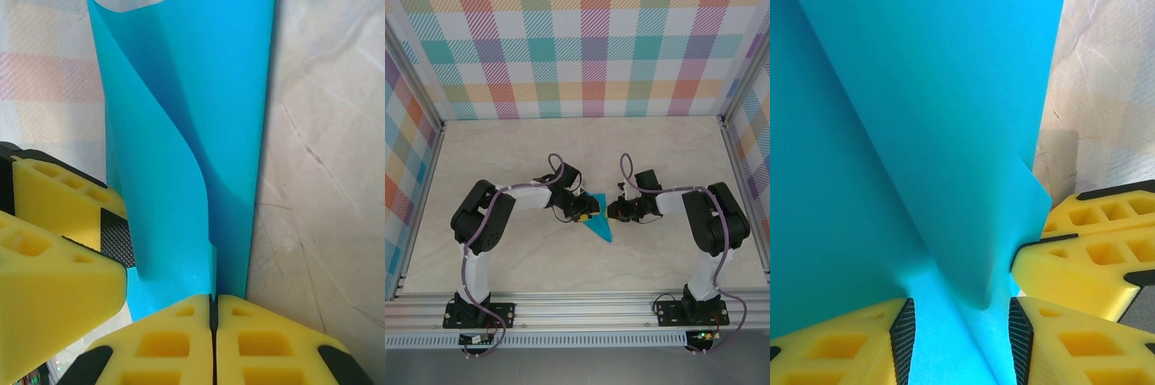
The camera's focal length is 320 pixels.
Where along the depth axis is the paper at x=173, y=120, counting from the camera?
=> roughly 0.094 m
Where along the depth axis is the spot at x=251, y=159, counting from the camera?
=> roughly 0.077 m
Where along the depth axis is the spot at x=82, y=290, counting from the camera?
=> roughly 0.088 m
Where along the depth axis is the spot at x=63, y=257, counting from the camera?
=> roughly 0.088 m
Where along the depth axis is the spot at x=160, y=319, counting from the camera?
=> roughly 0.074 m
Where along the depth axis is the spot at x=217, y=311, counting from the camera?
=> roughly 0.077 m
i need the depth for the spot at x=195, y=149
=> roughly 0.090 m
